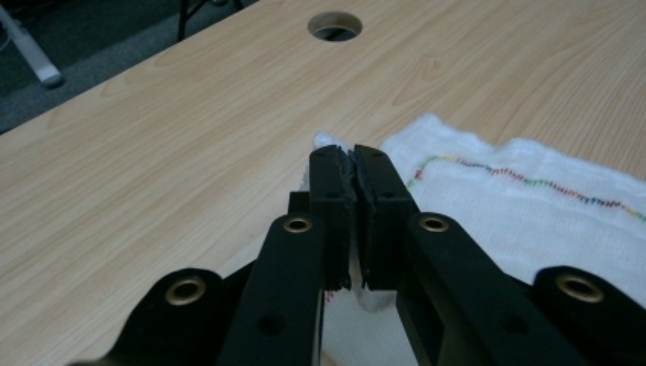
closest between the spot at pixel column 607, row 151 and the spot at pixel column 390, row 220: The spot at pixel column 390, row 220.
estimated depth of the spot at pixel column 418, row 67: 268 mm.
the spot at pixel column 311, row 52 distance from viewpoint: 280 mm.
